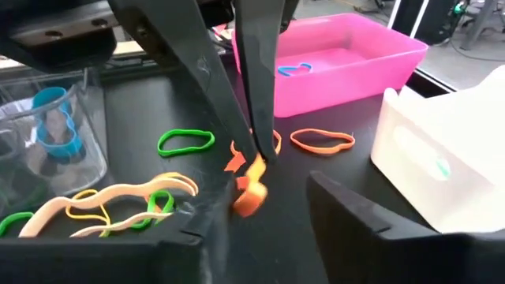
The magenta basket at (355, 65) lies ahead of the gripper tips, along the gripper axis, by 0.255 metres.
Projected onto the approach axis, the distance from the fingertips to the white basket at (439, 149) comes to 0.089 metres.
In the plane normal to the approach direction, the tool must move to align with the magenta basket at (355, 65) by 0.126 metres to the right and 0.029 metres up.
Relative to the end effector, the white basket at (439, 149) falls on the right.
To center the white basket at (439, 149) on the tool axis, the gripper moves 0.137 metres to the right and 0.021 metres down.
